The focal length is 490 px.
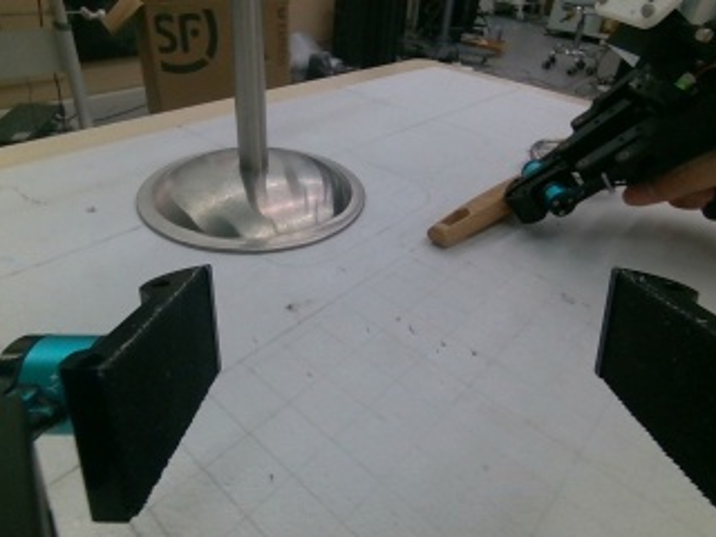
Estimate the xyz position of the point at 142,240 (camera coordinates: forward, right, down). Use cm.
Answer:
(28.7, -12.7, -1.7)

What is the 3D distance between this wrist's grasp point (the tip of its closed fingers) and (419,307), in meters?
0.146

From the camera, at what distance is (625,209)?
38.6 centimetres

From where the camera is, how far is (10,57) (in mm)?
1361

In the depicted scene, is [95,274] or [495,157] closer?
[95,274]

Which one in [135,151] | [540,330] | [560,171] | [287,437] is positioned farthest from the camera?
[135,151]

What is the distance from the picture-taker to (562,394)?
212 millimetres

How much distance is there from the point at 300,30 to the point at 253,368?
273.1cm

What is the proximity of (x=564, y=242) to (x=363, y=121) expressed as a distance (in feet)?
0.886

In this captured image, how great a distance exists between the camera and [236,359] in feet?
0.701

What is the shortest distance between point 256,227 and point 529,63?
3.485m

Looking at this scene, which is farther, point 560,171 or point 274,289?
point 560,171

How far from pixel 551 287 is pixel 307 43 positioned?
2.476m

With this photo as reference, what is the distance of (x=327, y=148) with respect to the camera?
442mm

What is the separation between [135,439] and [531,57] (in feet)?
12.697

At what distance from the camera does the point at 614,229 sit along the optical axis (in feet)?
1.162

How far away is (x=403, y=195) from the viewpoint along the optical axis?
0.371 m

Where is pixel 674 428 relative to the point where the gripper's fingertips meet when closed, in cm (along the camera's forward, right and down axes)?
(-3.4, 4.3, 1.9)

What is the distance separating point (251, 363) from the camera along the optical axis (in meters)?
0.213

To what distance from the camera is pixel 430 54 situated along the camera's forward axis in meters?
3.090

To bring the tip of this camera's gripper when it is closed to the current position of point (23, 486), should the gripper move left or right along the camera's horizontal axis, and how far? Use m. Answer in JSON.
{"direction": "left", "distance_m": 0.044}

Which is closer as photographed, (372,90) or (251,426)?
(251,426)

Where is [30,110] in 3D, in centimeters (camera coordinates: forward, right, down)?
(186.5, -126.4, -60.9)

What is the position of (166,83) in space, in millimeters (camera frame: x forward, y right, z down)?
(1543, -609, -588)

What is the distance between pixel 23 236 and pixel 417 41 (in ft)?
10.956

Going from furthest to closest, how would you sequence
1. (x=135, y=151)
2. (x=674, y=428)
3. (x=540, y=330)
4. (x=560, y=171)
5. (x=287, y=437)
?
(x=135, y=151) > (x=560, y=171) > (x=540, y=330) > (x=287, y=437) > (x=674, y=428)

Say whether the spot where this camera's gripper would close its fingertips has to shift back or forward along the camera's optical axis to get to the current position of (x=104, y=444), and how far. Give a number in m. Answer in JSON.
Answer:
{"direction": "back", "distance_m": 0.047}
